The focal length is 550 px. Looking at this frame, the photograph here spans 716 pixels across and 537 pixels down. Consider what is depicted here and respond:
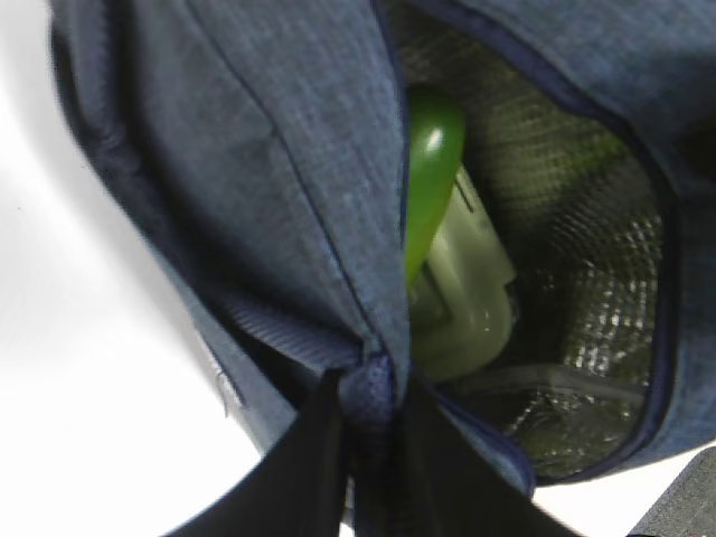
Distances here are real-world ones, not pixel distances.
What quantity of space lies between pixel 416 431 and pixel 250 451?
0.721 ft

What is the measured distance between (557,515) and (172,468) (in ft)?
0.78

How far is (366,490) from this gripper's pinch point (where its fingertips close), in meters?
0.02

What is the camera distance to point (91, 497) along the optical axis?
262mm

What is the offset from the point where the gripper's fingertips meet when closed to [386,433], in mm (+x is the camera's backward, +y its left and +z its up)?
(21, -3, -1)

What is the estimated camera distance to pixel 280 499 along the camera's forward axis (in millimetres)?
70

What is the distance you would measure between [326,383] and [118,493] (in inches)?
8.37

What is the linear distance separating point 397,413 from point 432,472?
0.02m

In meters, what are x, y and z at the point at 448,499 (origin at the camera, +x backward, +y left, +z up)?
(-0.071, -0.012, -0.032)

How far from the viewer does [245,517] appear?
65 mm

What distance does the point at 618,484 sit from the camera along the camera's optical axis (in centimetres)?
37.1

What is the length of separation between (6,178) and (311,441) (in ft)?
0.79

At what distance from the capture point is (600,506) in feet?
1.19

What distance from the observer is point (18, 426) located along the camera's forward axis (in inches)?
10.12

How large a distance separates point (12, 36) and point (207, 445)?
0.696 feet

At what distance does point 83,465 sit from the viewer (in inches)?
10.37

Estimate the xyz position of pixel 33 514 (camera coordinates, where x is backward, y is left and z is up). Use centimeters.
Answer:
(-25.3, 14.8, -12.0)

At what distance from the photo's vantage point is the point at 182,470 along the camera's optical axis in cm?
27.8

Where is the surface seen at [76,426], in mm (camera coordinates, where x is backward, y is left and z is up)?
(-264, 134, -84)

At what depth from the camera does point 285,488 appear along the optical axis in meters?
0.07
